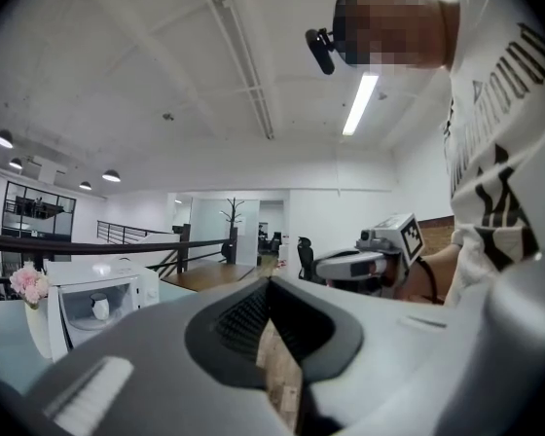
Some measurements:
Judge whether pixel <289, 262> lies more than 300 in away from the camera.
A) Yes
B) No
B
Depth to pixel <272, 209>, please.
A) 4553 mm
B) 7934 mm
B
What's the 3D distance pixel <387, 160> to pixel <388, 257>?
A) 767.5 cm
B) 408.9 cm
B
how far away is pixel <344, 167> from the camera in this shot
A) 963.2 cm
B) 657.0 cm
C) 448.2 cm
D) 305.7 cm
D
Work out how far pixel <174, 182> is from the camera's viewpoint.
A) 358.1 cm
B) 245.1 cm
A
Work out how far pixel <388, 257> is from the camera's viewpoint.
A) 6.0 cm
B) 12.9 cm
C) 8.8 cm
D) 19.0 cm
D
